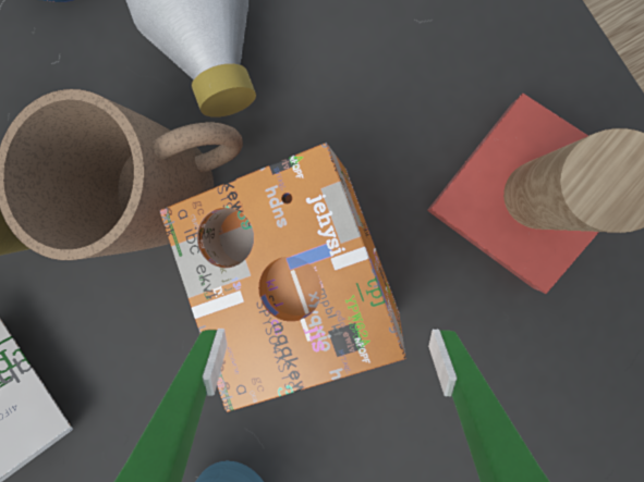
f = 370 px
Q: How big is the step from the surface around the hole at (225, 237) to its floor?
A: 0.021 m
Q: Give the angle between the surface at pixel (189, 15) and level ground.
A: 28°
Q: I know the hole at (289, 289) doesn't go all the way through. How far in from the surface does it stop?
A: 0.010 m
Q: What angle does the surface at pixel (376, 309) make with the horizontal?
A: 0°
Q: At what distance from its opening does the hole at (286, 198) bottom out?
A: 0.007 m
